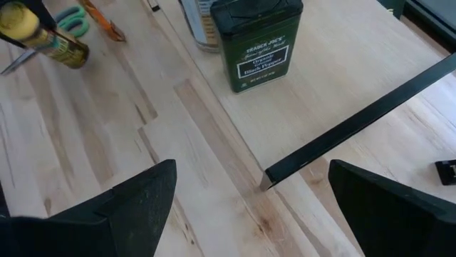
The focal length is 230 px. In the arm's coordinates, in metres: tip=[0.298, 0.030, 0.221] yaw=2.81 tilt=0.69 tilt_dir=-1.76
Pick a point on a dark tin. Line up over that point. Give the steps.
Dark tin: pixel (260, 46)
Where the gripper would land: (258, 194)
Error right in the image: about 0.006 m
Error up in the image: about 0.093 m
Image right, in the arm's axes = (cos(yaw), sin(yaw)) = (cos(2.81), sin(2.81)) = (-0.946, 0.326)
Image up, in the arm's axes = (-sin(yaw), cos(yaw)) = (-0.326, -0.946)
Move = error right * image right + error up * image up = 0.006 * (-0.946, 0.326) + 0.093 * (-0.326, -0.946) = (-0.036, -0.086) m
Goal = tip + move = (0.298, 0.030) + (-0.036, -0.086) = (0.262, -0.056) m
Distance to move = sqrt((-0.036)^2 + (-0.086)^2) = 0.093 m
Lined up to begin with (within 0.02 m)? 0.093 >= 0.02, so no
